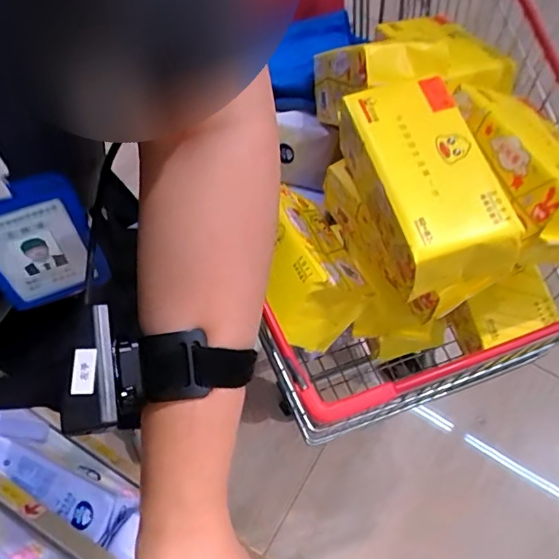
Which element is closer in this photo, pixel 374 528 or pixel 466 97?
pixel 466 97

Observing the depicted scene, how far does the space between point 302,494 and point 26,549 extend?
0.712 metres

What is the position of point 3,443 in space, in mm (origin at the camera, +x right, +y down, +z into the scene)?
(-504, 300, 943)

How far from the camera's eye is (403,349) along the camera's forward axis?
710mm

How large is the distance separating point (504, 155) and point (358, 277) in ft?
0.697

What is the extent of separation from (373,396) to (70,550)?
0.652m

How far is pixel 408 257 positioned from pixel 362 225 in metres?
0.160

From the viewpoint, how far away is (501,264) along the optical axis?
50.2 cm

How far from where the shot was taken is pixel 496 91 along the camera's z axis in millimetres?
640

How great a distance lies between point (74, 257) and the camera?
348 millimetres

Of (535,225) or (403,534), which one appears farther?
(403,534)

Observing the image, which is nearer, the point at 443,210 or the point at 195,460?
the point at 195,460

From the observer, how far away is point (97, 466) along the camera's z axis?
1076 mm

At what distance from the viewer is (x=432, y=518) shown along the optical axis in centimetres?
124.6

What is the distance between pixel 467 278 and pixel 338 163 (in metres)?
0.203

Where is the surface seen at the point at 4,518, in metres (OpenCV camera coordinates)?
(-0.436, 0.380, 0.820)

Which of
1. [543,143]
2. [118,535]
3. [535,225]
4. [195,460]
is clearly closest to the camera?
[195,460]

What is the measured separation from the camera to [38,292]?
1.175ft

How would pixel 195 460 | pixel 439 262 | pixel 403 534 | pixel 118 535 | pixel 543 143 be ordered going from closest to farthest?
pixel 195 460
pixel 439 262
pixel 543 143
pixel 118 535
pixel 403 534

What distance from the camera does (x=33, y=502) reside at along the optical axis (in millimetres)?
885

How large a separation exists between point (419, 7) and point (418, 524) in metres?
1.114

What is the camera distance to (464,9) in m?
0.740

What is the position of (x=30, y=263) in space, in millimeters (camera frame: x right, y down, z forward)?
(-162, -10, 335)
